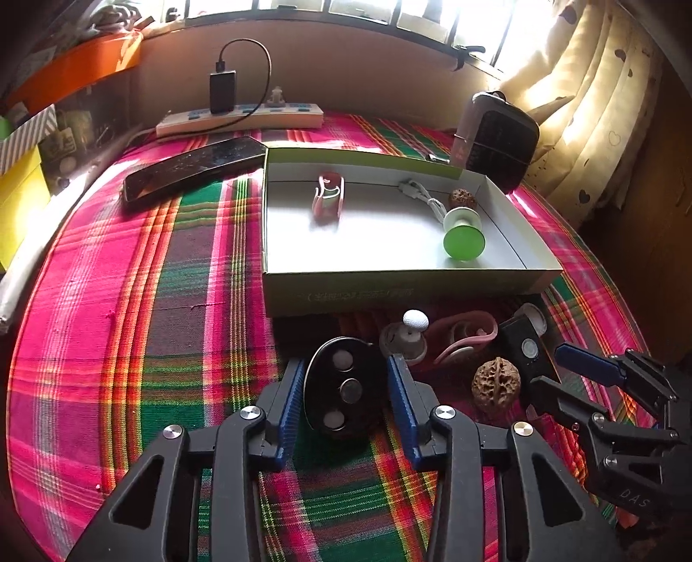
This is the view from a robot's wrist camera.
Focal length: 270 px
Tell me the distance from the viewpoint to the point at (268, 287). Answer in millimetres. A rough figure will do. Just the number.
118

Is the point at (256, 405) less than 130 mm from the camera?
yes

In this picture, how far from the camera is the point at (250, 106) (millimetres)? A rough figure will do. Just the number.
321

What is the direct line distance between the point at (340, 258) and the point at (547, 367) (millimetres)? A rough figure will do. Just the number.
156

